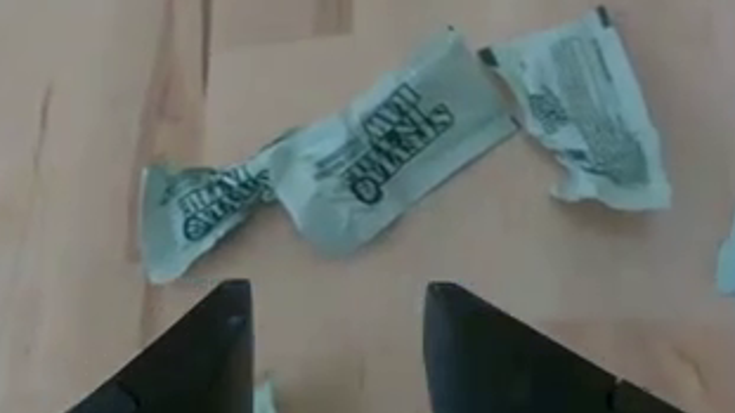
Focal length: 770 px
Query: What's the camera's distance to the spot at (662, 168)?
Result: roughly 188 mm
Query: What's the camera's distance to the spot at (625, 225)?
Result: roughly 186 mm
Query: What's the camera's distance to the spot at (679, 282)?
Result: roughly 181 mm
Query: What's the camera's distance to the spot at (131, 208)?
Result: roughly 214 mm
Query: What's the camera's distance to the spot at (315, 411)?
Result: roughly 191 mm
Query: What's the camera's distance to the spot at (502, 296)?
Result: roughly 188 mm
